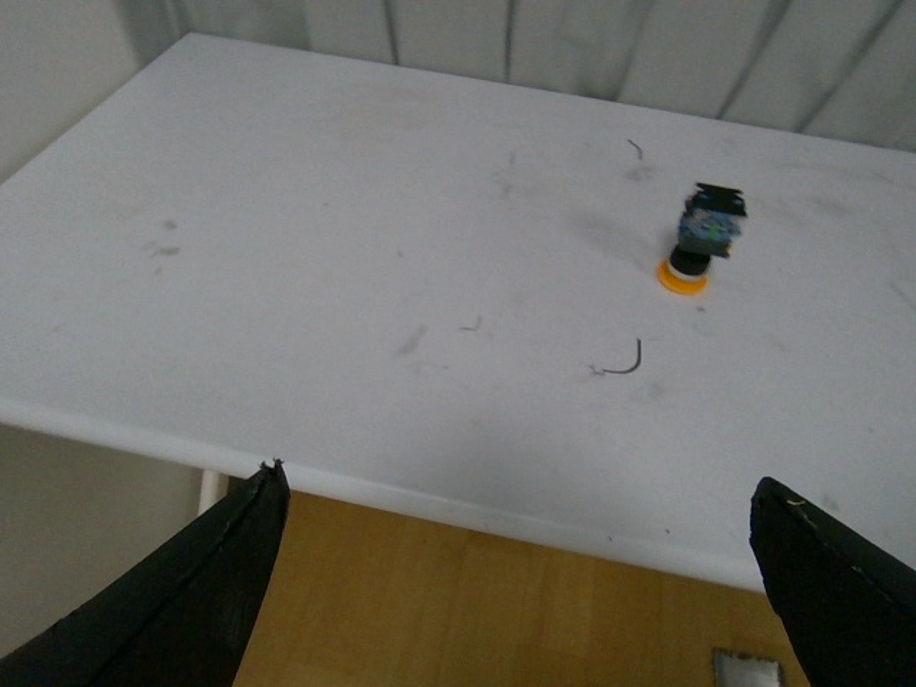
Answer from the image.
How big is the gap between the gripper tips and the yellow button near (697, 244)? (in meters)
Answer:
0.351
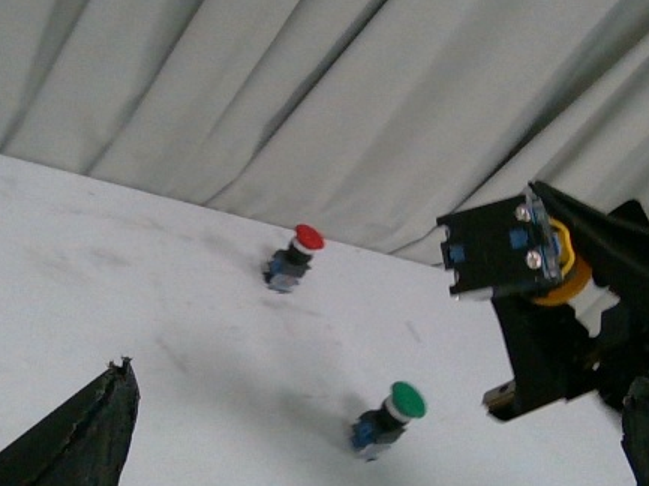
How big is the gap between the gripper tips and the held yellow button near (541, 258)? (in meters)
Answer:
0.118
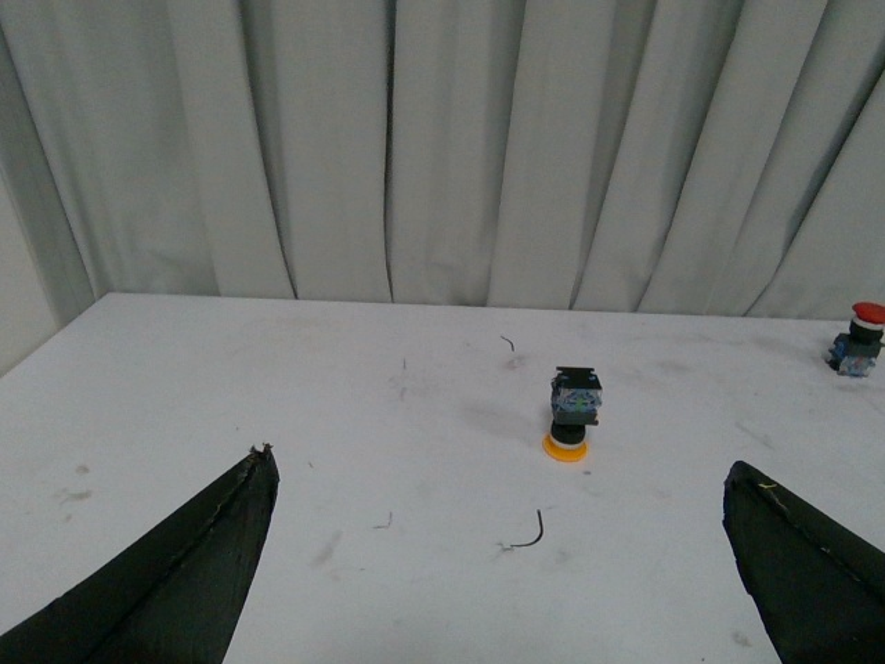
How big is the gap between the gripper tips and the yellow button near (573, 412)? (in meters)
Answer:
0.361
